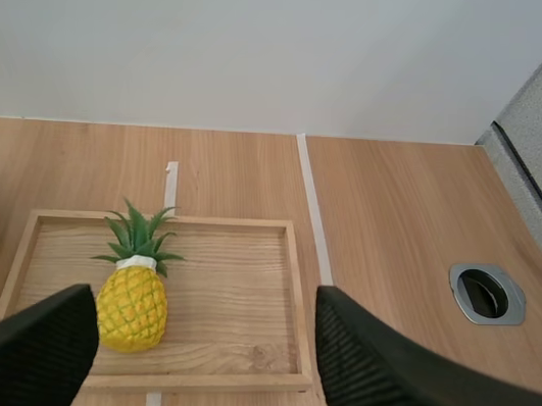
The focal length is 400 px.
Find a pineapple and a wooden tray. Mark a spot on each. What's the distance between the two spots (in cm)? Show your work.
Pineapple: pixel (131, 301), depth ≈ 29.8 cm
Wooden tray: pixel (235, 337), depth ≈ 34.9 cm
Offset in the image plane ≈ 8.9 cm
Depth offset = 34.9 - 29.8 = 5.1 cm
Distance = √(offset in the image plane² + depth offset²) = √(8.9² + 5.1²) = 10.3 cm
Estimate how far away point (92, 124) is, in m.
0.487
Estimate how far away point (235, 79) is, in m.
0.449
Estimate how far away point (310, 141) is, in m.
0.518
